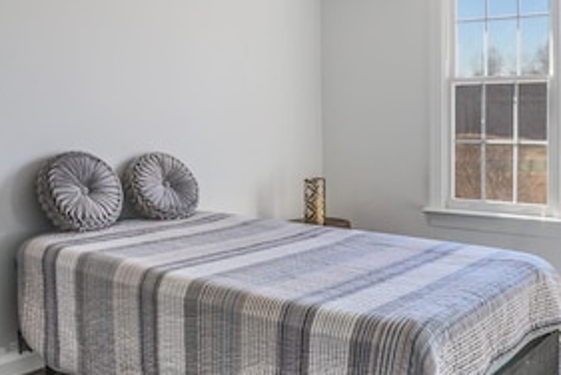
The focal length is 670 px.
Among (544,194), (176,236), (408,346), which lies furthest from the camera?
(544,194)

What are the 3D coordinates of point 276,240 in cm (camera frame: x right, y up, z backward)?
(0, -23, -304)

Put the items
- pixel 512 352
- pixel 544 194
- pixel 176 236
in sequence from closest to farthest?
pixel 512 352 → pixel 176 236 → pixel 544 194

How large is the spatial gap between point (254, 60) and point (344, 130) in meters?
0.81

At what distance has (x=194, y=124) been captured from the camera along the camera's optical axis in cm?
398

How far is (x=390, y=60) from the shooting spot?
4.31 meters

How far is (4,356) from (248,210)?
61.2 inches

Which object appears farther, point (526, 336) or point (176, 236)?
point (176, 236)

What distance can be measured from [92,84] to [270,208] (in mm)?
1428

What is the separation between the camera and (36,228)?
3.37m

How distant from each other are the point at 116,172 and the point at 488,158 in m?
2.14

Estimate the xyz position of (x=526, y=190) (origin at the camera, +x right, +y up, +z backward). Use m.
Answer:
(1.47, -0.02, -3.85)

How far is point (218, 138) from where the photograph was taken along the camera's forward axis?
4.11 metres

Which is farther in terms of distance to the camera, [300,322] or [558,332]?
[558,332]

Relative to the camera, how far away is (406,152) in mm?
4303

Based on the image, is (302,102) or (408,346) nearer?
(408,346)

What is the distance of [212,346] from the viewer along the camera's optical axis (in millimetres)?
2268

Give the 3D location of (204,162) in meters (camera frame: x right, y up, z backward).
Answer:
(-0.42, 0.15, -4.04)

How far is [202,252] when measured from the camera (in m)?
2.81

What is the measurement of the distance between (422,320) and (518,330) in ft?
1.83

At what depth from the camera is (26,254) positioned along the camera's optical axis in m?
3.11

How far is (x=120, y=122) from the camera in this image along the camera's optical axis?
3.63m

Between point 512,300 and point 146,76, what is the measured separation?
2.33 metres
